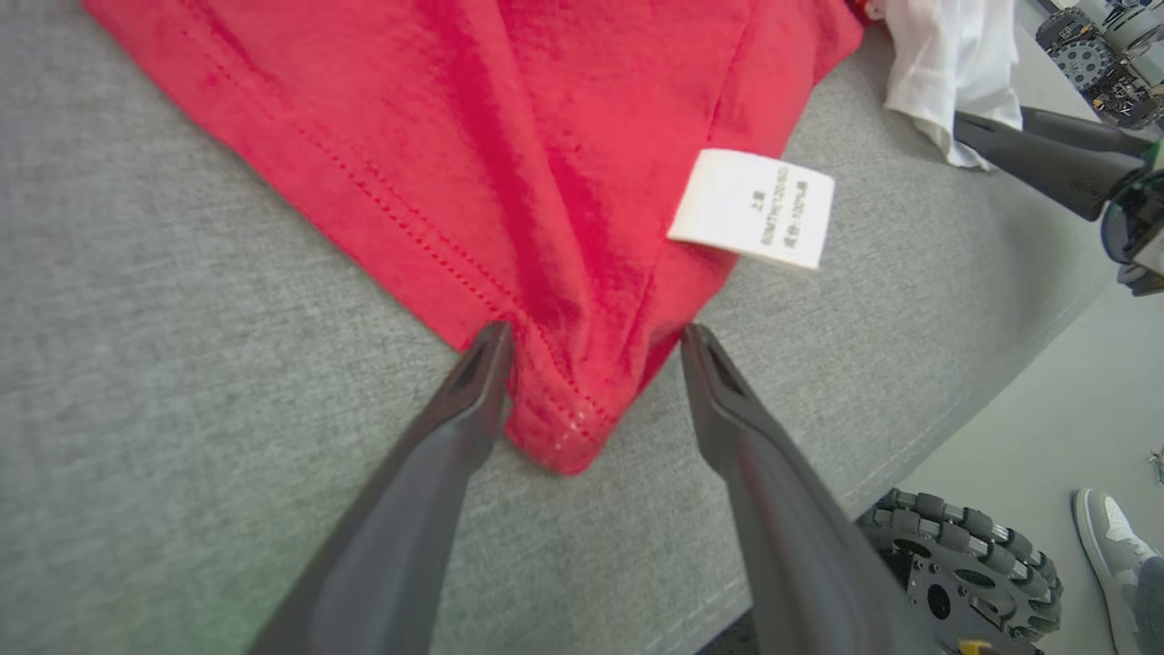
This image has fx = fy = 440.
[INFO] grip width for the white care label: 31 mm
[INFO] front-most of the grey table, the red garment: the grey table
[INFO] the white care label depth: 95 mm
